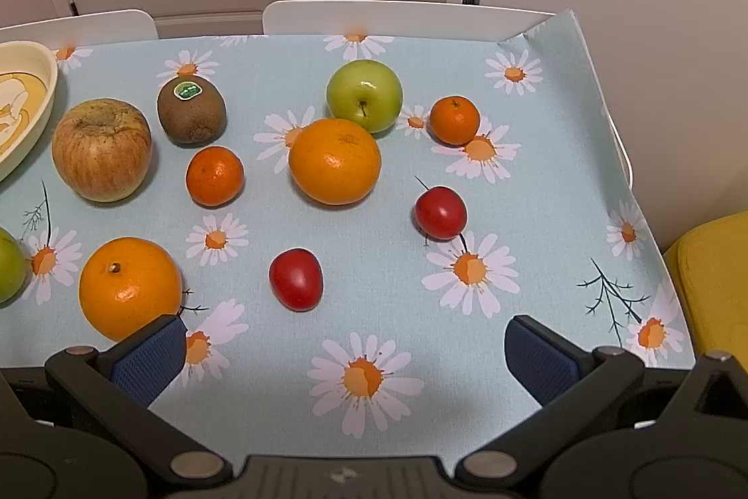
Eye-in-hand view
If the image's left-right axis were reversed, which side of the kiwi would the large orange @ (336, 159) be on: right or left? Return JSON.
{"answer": "left"}
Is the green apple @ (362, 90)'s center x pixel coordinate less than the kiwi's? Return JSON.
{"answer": "no"}
